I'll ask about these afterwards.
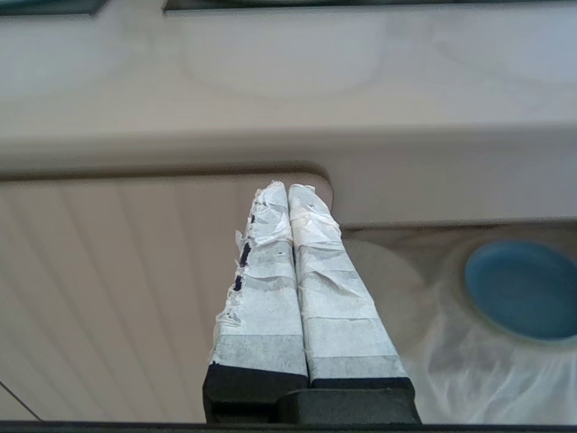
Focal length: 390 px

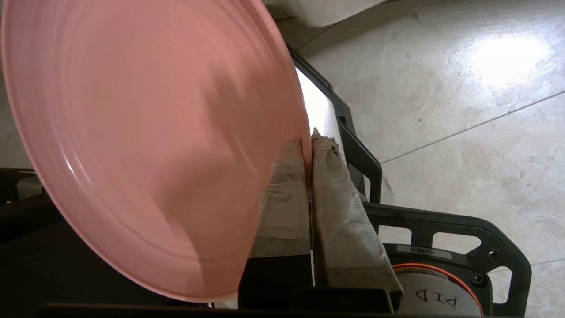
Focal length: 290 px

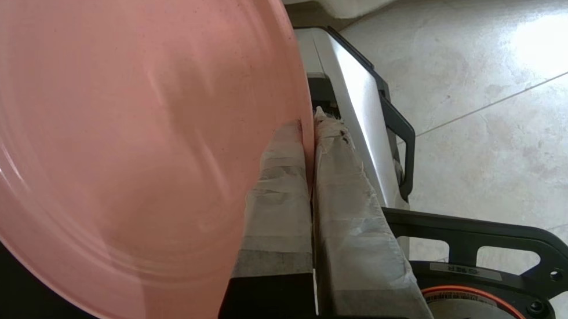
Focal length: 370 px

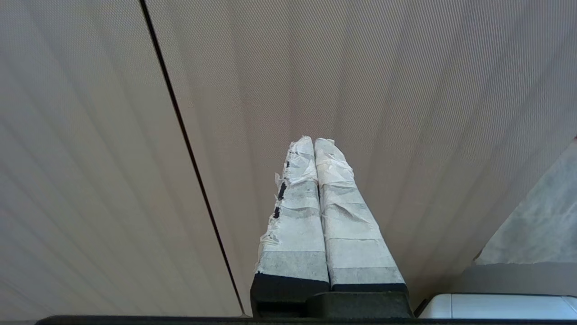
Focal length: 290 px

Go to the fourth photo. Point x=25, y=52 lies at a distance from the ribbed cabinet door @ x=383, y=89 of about 0.31m.
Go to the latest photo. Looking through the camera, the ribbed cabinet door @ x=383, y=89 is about 0.27m away.
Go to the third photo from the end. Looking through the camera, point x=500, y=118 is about 0.56m away.
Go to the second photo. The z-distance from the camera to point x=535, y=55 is 0.52m.
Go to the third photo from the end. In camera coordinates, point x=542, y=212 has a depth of 0.58m.
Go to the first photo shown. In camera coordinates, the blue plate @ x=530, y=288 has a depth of 0.71m.
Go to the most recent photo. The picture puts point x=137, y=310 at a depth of 0.61m.
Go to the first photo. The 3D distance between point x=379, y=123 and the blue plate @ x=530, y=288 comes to 0.58m.
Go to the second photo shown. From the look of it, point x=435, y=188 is 0.64m from the camera.
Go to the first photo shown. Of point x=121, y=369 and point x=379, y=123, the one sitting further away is point x=121, y=369.
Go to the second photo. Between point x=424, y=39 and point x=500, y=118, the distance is 0.22m.
